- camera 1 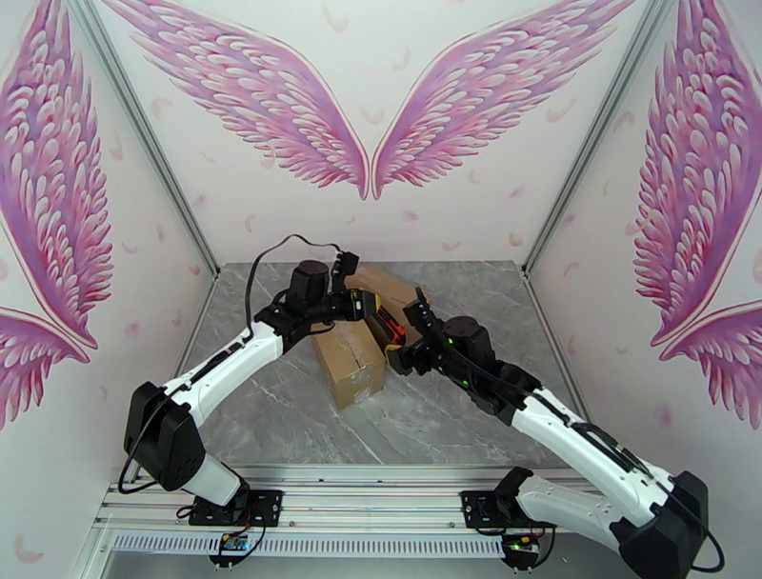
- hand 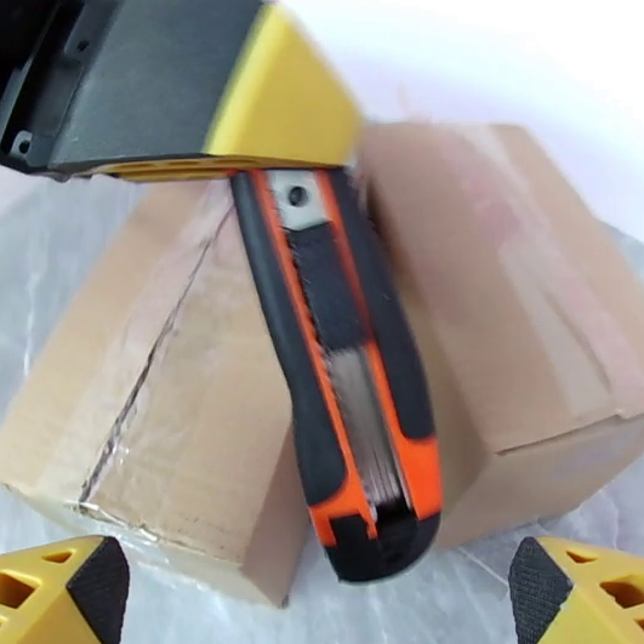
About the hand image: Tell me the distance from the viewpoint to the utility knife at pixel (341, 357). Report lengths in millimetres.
131 mm
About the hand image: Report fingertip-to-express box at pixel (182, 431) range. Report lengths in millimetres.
124 mm
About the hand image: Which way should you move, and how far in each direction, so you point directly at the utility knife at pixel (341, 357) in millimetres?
right 4 mm and up 15 mm
